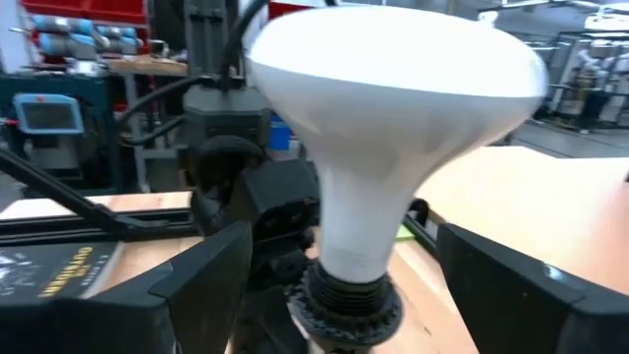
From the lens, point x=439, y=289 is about 45.5cm away.
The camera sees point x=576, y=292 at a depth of 6.1cm.
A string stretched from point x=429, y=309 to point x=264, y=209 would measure 32.8cm.
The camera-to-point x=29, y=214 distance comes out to 53.6cm.
